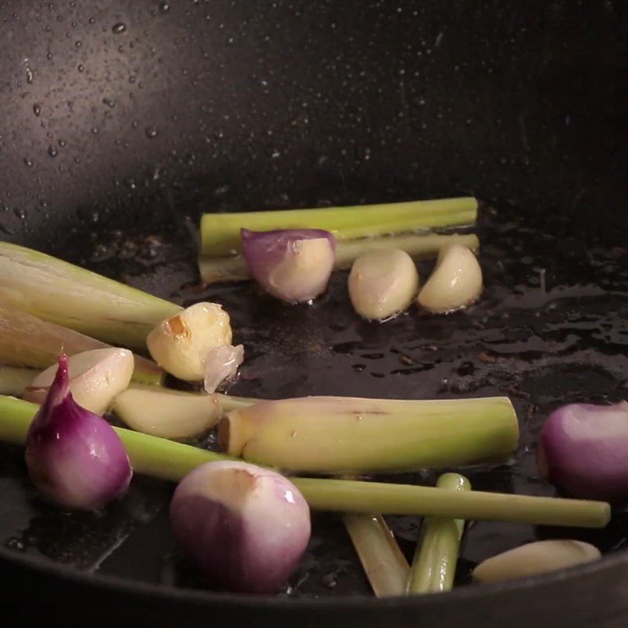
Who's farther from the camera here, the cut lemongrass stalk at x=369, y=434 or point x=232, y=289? Point x=232, y=289.
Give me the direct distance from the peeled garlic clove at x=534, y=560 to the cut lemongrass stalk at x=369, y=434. 5.0 cm.
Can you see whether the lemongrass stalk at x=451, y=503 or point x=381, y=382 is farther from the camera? Point x=381, y=382.
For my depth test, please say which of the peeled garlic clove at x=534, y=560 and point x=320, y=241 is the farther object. Point x=320, y=241.
